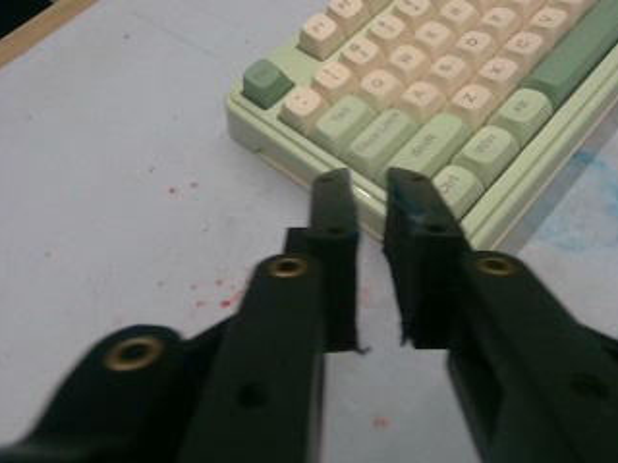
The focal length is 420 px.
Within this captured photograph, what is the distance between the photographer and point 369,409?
14.6 cm

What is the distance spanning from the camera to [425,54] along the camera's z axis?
7.31 inches

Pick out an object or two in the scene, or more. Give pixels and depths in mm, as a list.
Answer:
- Ctrl key (458, 184): 148 mm

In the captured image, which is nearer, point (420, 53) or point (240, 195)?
point (420, 53)

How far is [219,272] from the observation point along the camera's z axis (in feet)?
0.632

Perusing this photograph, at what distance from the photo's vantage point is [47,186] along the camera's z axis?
25.6 cm

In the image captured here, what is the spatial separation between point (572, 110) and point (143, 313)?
20.0cm

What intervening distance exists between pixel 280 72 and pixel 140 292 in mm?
120

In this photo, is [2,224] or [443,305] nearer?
[443,305]

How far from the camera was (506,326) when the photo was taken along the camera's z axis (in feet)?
0.198

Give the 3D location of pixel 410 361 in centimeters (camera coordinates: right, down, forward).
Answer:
(3.7, 4.7, 15.0)

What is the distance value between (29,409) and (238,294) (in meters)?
0.097

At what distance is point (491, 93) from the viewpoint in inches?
6.44

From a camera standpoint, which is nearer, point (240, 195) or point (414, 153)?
point (414, 153)

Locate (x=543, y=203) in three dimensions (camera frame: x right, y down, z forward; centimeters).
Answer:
(9.7, -1.2, 16.5)

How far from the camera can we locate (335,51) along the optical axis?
0.668 ft

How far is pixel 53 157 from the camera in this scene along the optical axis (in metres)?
0.270

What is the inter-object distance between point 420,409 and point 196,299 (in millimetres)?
104
